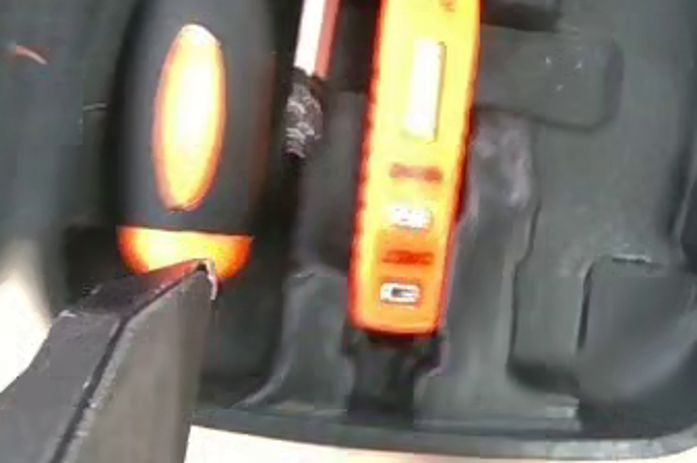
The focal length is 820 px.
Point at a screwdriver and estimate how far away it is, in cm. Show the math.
Pixel: (199, 77)
Opposite edges: (146, 5), (269, 16)
Span in the image = sqrt((269 - 146)^2 + (16 - 5)^2) = 123 px
Real span ≈ 2.2 cm
Distance = focal length * real span / span in the image = 820 * 2.2 / 123 = 14.7 cm
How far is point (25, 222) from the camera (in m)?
0.136
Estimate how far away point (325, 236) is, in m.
0.154
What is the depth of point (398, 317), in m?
0.146
